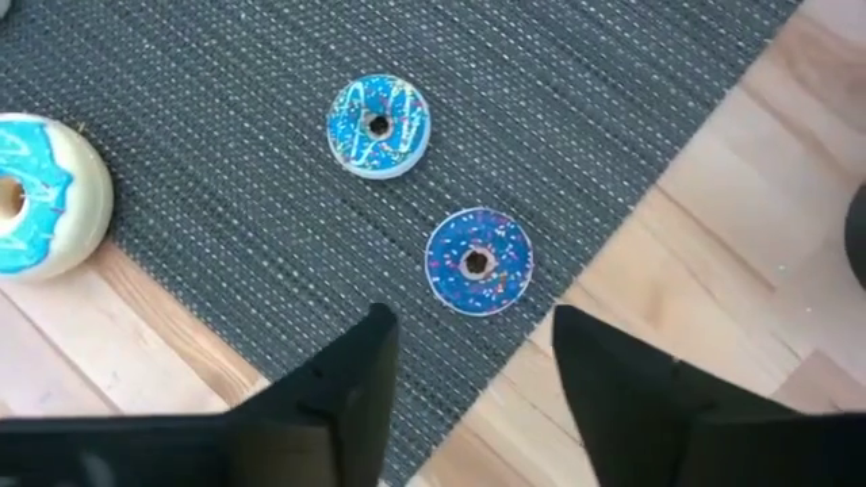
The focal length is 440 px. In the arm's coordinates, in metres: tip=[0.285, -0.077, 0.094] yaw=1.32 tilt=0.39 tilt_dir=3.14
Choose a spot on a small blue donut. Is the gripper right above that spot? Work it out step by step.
Small blue donut: pixel (380, 112)
Going straight down, the gripper lands at: (482, 291)
Error right in the image ≈ -0.046 m
Error up in the image ≈ 0.082 m
Image right, in the arm's axes = (cos(yaw), sin(yaw)) = (cos(1.32), sin(1.32)) = (0.248, 0.969)
Image up, in the arm's axes = (-sin(yaw), cos(yaw)) = (-0.969, 0.248)
Move = error right × image right + error up × image up = -0.046 × (0.248, 0.969) + 0.082 × (-0.969, 0.248) = (-0.091, -0.024) m
Target = tip + move = (0.285, -0.077) + (-0.091, -0.024) = (0.194, -0.101) m
Distance to move = √((-0.091)² + (-0.024)²) = 0.094 m
Lined up (within 0.02 m)? 0.094 ≥ 0.02, so no
